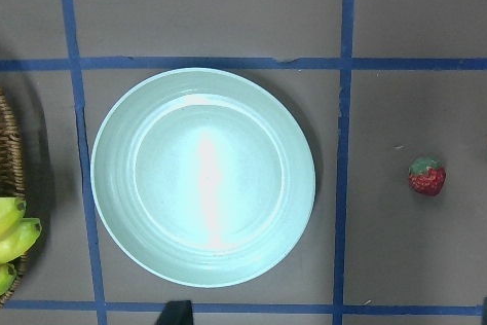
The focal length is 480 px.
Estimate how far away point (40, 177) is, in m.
0.45
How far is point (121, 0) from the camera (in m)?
0.41
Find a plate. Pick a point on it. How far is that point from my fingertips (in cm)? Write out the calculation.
Where the fingertips would meet: at (336, 308), depth ≈ 15.9 cm
Plate: at (203, 167), depth ≈ 43.8 cm
Forward = object depth - fingertip depth = 43.8 - 15.9 = 27.9 cm
Right of the fingertips ≈ -10.1 cm
Down from the fingertips ≈ -6.1 cm
Total distance = √(forward² + right² + down²) = √(27.9² + (-10.1)² + (-6.1)²) = 30.3 cm
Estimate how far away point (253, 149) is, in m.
0.43
